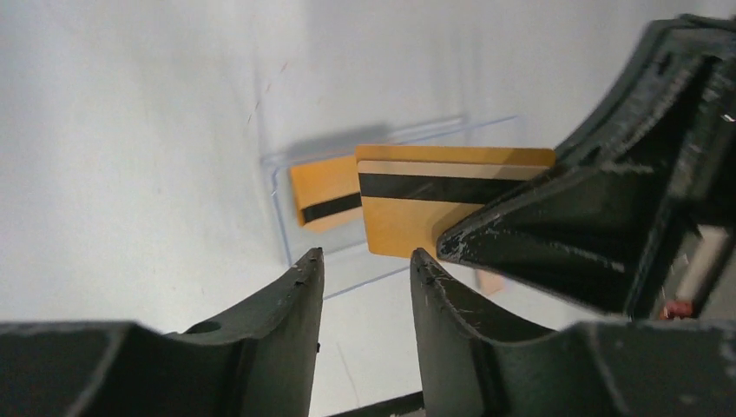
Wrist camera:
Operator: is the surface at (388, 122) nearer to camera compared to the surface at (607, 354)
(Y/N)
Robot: N
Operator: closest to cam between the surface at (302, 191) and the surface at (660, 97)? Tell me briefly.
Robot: the surface at (660, 97)
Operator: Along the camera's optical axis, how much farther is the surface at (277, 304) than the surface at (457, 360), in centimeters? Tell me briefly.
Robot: Estimated 2.3 centimetres.
